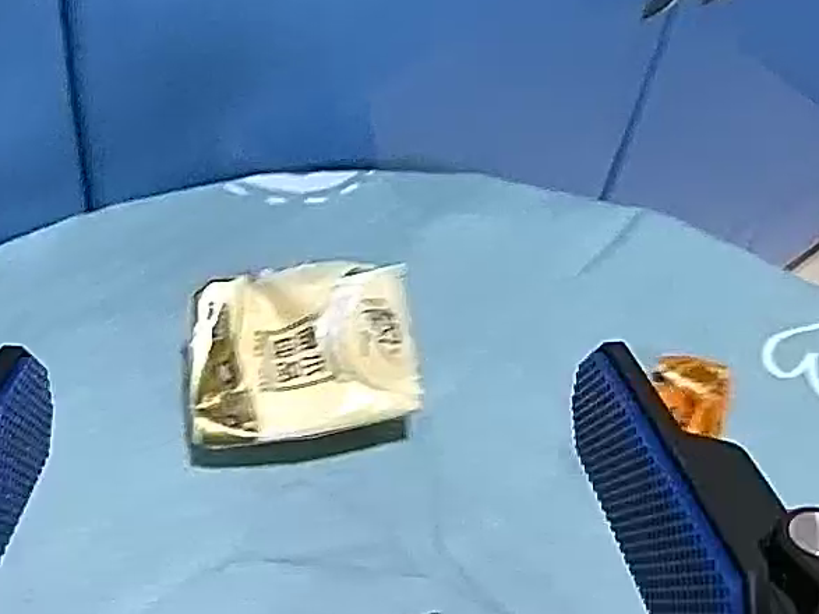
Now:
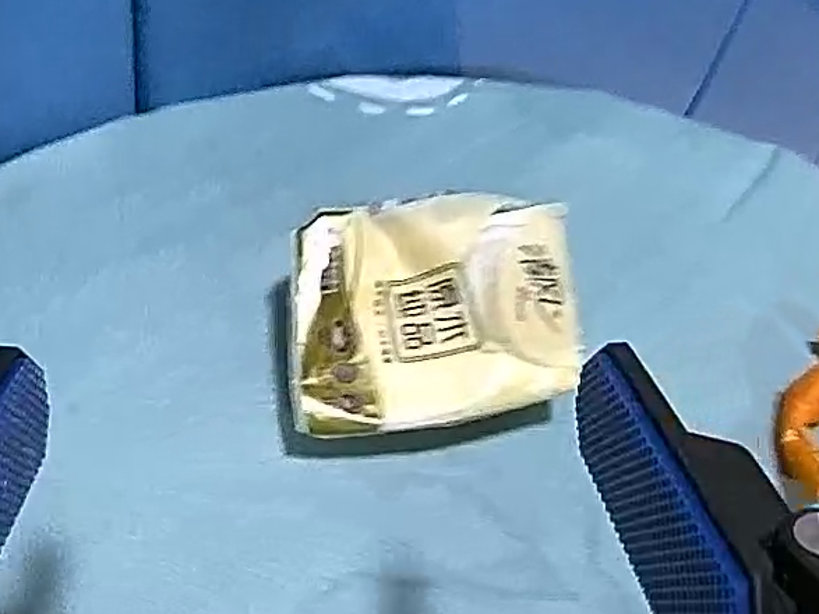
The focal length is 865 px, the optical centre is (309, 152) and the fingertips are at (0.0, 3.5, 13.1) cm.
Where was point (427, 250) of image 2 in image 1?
[295, 306]
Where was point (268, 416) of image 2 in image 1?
[179, 436]
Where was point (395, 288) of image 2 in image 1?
[271, 336]
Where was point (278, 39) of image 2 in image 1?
[203, 146]
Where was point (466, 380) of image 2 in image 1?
[325, 403]
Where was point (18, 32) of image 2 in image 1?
out of view
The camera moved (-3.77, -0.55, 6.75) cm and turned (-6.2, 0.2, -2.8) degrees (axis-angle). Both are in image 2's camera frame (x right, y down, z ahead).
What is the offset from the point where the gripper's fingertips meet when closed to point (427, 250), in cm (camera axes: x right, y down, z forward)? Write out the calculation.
In image 1: (295, 306)
Lens distortion: small
With the camera's turn undone = (295, 306) rotated by (6.2, -0.2, 2.8) degrees = (287, 210)
Shift in x = 287 - 427 = -140 px
Pixels from centre = 287 - 309 = -22 px
Depth = (focal length · move right - pixels from centre · move ahead) / shift = (865 · (-3.77) - (-22) · 6.75) / (-140) = (-3261.05 - (-148.5)) / (-140) = -3112.55 / (-140) = 22.2 cm
Right of the camera = (x - centre x) · depth / focal length = (427 - 309) · 22.2 / 865 = 3.0 cm
Down from the camera = (y - centre y) · depth / focal length = (250 - 152) · 22.2 / 865 = 2.5 cm
Offset = (right, down, depth) - fingertips = (3.0, 2.5, 22.2) - (0.0, 3.5, 13.1) = (3.0, -1.0, 9.1) cm
Between the fingers? no
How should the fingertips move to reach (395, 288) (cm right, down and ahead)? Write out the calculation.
In image 1: (271, 336)
Lens distortion: small
With the camera's turn undone = (271, 336) rotated by (6.2, -0.2, 2.8) degrees = (262, 238)
Shift in x = 262 - 395 = -133 px
Pixels from centre = 262 - 309 = -47 px
Depth = (focal length · move right - pixels from centre · move ahead) / shift = (865 · (-3.77) - (-47) · 6.75) / (-133) = (-3261.05 - (-317.25)) / (-133) = -2943.8 / (-133) = 22.1 cm
Right of the camera = (x - centre x) · depth / focal length = (395 - 309) · 22.1 / 865 = 2.2 cm
Down from the camera = (y - centre y) · depth / focal length = (288 - 152) · 22.1 / 865 = 3.5 cm
Offset = (right, down, depth) - fingertips = (2.2, 3.5, 22.1) - (0.0, 3.5, 13.1) = (2.2, 0.0, 9.0) cm
Between the fingers? no
